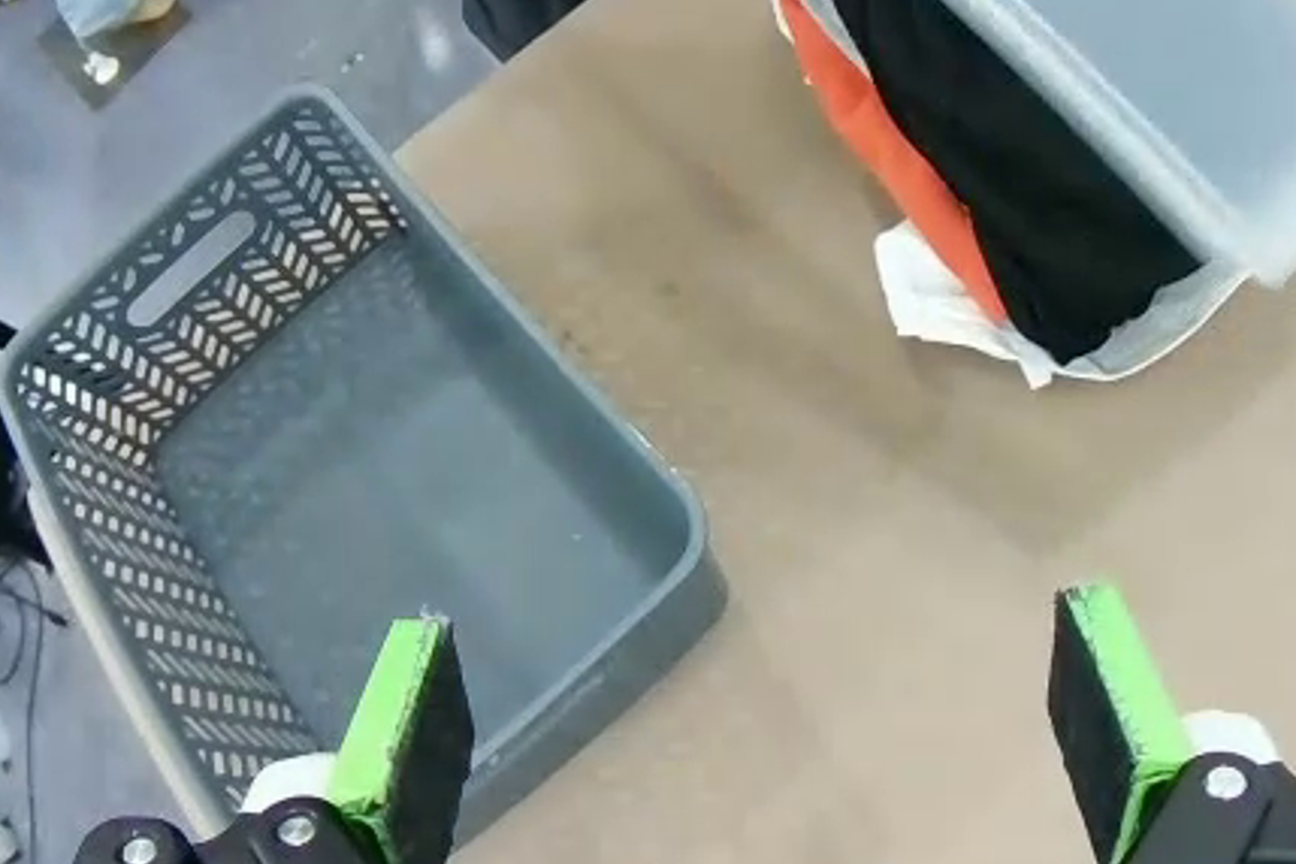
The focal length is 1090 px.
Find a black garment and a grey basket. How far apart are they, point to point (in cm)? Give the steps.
Black garment: at (1076, 255), depth ≈ 43.7 cm
Grey basket: at (291, 421), depth ≈ 54.4 cm
Offset in the image plane ≈ 38.8 cm
Depth offset = 54.4 − 43.7 = 10.7 cm
Total distance = √(offset in the image plane² + depth offset²) = √(38.8² + 10.7²) = 40.2 cm
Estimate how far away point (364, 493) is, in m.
0.521
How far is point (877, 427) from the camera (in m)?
0.507
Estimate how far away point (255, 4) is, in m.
1.948
